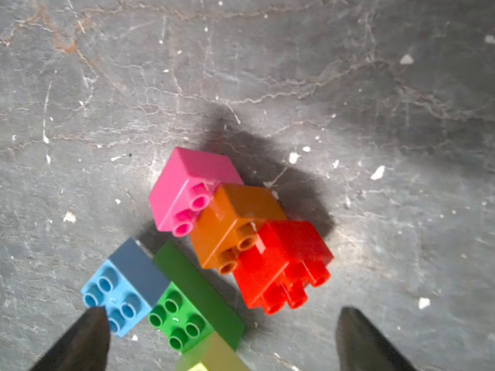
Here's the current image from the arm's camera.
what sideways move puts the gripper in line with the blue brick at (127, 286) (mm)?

Best guess: 50 millimetres left.

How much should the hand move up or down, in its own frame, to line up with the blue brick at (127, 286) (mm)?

It's 44 millimetres down in the gripper's frame.

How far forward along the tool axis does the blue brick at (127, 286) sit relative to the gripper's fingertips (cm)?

Still 4.9 centimetres.

